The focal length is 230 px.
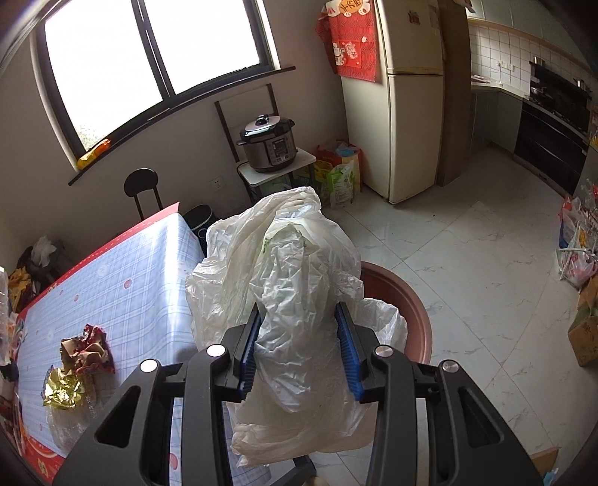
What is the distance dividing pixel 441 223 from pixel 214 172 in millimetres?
1489

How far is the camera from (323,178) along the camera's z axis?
55.61 inches

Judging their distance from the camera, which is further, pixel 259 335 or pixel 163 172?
pixel 163 172

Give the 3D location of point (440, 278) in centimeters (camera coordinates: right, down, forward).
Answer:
(74.0, 15.6, 101.9)

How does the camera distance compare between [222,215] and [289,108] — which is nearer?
[289,108]

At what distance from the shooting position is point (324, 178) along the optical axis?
1.41 metres

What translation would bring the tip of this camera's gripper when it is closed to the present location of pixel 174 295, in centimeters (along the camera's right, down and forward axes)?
(-19.1, 3.5, 18.4)

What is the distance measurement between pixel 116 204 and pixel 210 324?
4.953 ft

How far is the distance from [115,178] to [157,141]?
346 mm

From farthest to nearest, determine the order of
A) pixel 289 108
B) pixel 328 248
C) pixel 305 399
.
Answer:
1. pixel 289 108
2. pixel 328 248
3. pixel 305 399

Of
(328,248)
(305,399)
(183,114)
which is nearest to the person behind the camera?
(305,399)

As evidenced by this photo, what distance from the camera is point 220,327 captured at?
0.12 metres

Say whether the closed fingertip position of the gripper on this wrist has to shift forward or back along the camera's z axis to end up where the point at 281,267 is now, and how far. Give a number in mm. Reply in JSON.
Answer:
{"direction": "back", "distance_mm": 20}

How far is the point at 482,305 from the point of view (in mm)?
851

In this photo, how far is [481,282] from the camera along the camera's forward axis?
932 mm

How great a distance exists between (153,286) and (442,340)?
1074 mm

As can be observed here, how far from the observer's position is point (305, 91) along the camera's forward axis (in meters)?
1.26

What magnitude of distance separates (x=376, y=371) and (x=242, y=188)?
1.60 meters

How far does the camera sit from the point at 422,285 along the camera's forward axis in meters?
1.02

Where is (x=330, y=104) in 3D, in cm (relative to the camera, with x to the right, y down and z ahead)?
(23.4, -101.8, 138.1)

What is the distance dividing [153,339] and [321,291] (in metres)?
0.31

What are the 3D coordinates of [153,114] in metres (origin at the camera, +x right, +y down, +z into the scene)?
(-0.875, -0.810, 1.011)

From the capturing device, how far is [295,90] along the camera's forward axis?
4.044 feet

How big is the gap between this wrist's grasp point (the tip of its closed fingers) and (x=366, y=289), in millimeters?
258

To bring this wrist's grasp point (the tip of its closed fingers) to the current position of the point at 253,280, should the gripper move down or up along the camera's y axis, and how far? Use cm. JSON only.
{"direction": "up", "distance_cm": 2.1}

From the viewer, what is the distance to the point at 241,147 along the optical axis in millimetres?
1335
